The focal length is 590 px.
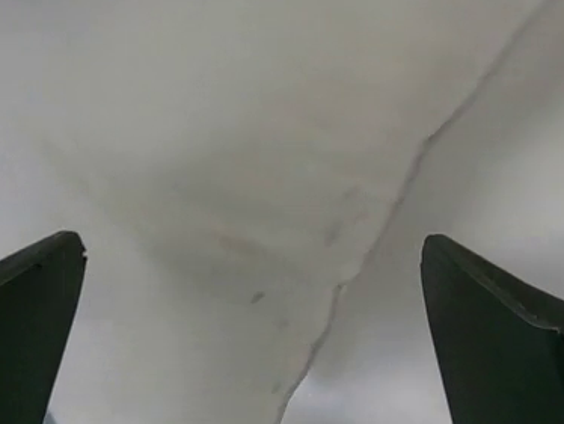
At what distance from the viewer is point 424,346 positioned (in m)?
0.315

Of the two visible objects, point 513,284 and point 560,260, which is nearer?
point 513,284

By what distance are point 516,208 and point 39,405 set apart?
0.241 meters

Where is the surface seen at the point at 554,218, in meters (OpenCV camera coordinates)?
(0.132, 0.003, 0.289)

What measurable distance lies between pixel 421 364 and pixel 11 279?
0.816 feet

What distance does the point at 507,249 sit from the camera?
297 millimetres

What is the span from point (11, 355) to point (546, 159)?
0.258 m

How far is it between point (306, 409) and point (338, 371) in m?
0.029

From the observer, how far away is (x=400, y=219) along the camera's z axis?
1.027 feet

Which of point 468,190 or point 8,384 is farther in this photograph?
point 468,190

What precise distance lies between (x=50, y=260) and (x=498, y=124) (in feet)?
0.773

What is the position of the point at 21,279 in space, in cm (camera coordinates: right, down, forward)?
(-5.0, 1.3, 11.5)

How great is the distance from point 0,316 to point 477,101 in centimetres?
25.3

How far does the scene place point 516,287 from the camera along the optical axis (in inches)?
4.24

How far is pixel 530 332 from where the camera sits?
0.089 m

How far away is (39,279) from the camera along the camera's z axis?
4.85 inches

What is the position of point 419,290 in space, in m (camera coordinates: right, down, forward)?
(0.072, 0.040, 0.313)

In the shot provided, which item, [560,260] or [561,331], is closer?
[561,331]

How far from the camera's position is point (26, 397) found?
0.119 m

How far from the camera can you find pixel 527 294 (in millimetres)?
103

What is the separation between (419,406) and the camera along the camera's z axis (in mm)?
318
